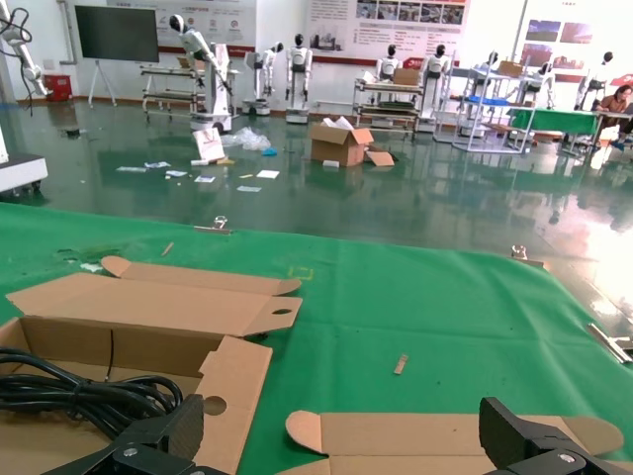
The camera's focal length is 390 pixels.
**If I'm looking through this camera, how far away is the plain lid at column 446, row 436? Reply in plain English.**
Roughly 0.35 m.

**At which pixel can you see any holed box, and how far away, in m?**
column 233, row 372, 0.34 m

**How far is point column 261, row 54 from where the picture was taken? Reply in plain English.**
It's 5.56 m away.

